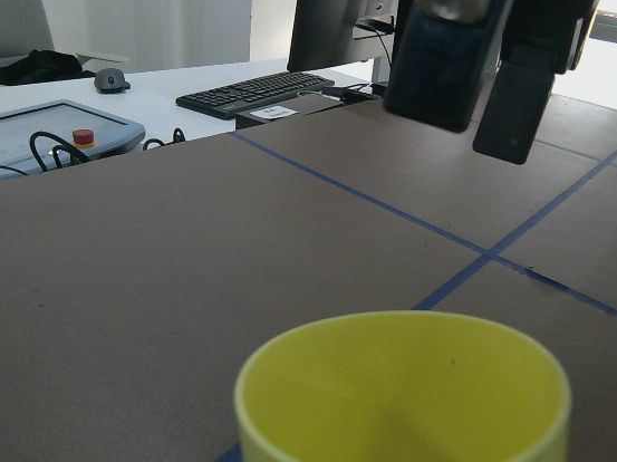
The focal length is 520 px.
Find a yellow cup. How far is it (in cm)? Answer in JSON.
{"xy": [410, 386], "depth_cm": 15.1}
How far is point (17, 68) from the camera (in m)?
1.597
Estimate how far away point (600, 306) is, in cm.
44.8
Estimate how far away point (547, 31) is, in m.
0.193
